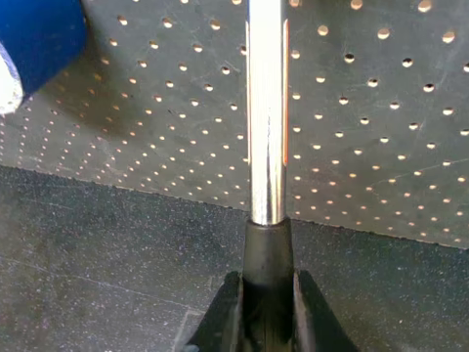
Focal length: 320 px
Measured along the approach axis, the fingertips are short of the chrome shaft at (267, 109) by 0.4 inches.
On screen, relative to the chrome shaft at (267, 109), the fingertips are lower.
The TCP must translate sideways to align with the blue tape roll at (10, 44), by 4.7 inches to the left.
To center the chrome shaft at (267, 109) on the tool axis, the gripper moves 0.0 inches to the left and 2.0 inches up.
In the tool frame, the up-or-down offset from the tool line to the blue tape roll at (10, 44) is 2.3 inches up.
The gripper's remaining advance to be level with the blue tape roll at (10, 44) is 3.2 inches.
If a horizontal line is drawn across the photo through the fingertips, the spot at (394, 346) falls below it.
